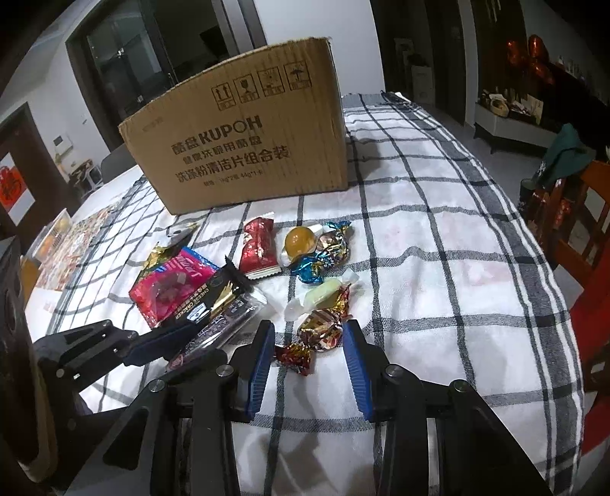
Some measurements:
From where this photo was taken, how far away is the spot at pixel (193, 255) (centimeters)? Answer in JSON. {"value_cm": 19.7}
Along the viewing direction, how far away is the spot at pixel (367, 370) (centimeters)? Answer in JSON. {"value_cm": 7.9}
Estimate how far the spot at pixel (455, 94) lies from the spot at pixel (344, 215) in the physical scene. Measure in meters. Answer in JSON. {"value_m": 2.998}
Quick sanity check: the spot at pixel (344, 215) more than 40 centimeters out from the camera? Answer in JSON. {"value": false}
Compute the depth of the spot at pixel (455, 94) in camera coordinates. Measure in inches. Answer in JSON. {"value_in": 70.7}
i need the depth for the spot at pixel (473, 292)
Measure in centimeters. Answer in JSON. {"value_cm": 13.0}
